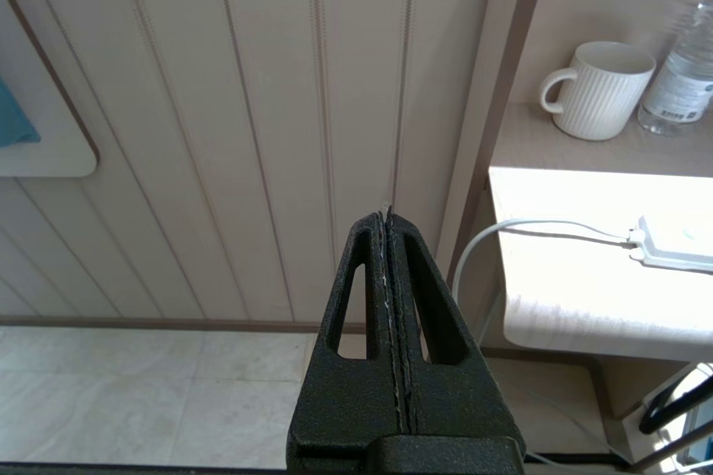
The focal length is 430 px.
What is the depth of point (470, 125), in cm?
58.2
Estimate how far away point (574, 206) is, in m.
0.481
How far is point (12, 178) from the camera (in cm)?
80.2
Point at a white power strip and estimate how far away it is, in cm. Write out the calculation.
Location: (706, 245)
Edge pixels: (696, 269), (701, 218)
Apparent span = √((701 − 696)² + (269 − 218)²) = 51 px
Physical span ≈ 5.1 cm
Depth = focal length × physical span / apparent span = 430 × 5.1 / 51 = 43.0 cm
